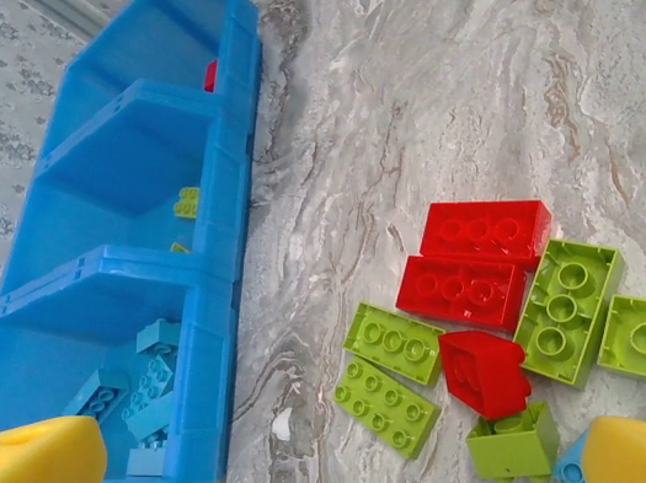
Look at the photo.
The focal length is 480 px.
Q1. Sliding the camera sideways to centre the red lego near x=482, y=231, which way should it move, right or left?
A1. right

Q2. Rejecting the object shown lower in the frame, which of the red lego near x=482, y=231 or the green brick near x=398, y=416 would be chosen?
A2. the red lego

